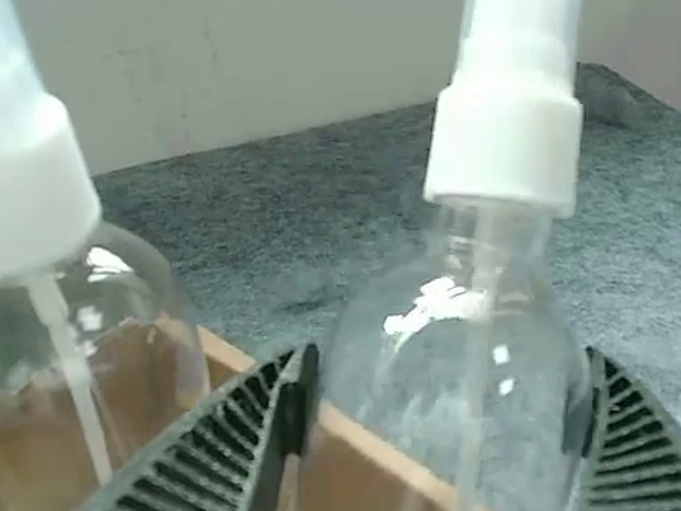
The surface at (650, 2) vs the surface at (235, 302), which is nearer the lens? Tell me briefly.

It looks like the surface at (235, 302) is nearer.

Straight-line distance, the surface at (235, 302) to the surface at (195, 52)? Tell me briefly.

Just about 13.1 cm.

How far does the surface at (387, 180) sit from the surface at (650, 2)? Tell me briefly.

Close to 23.4 cm.

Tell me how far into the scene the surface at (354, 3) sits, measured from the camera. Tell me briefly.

33.3 cm, roughly.

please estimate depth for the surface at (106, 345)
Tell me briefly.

10.4 cm from the camera.

